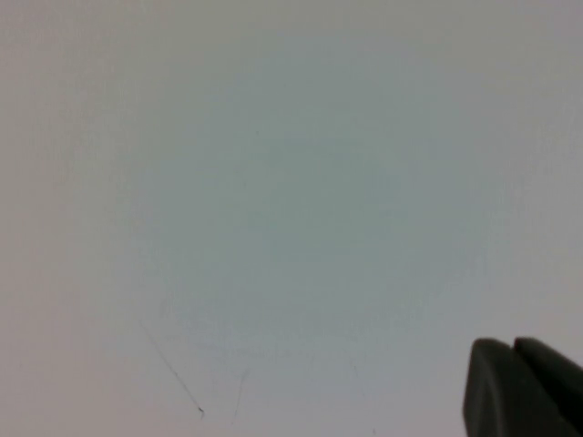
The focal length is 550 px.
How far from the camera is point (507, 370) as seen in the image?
0.097 meters

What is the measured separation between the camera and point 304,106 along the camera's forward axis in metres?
0.340

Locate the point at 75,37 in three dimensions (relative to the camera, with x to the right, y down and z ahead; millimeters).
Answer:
(-132, -118, 350)

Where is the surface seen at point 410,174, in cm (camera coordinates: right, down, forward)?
(7.8, -3.1, 33.8)

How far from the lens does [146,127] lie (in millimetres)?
355

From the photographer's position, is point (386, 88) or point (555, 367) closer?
point (555, 367)

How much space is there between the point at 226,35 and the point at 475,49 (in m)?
0.149

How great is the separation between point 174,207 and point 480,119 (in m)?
0.198

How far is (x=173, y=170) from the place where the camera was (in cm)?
35.7

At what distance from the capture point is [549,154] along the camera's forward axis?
32.8cm

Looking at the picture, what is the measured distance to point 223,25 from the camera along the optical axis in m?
0.339

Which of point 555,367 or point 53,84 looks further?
point 53,84

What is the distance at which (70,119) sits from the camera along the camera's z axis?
360 mm

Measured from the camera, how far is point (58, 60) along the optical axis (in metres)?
0.354

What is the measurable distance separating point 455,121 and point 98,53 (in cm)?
22.5

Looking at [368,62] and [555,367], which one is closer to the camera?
[555,367]

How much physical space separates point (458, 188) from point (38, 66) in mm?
276

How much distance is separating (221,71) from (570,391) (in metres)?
0.293

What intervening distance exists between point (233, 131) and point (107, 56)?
0.092 meters

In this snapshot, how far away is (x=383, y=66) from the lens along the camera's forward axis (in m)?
0.332

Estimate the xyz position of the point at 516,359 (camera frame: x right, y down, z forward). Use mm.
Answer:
(42, 25, 101)
